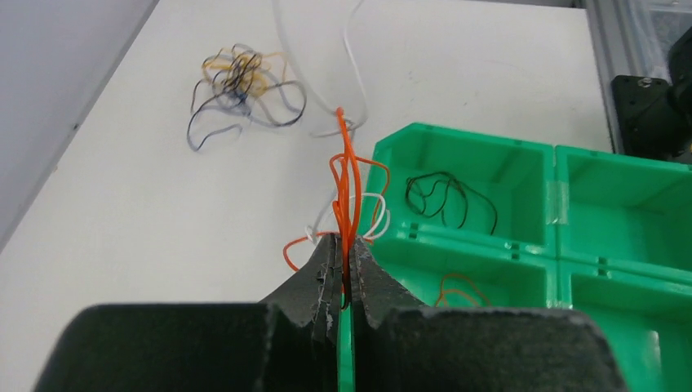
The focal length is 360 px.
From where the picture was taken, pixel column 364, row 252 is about 5 in away.
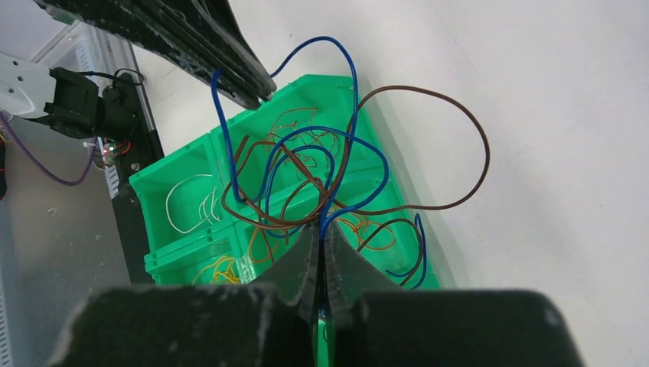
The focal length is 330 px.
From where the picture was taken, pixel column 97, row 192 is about 23 in away.
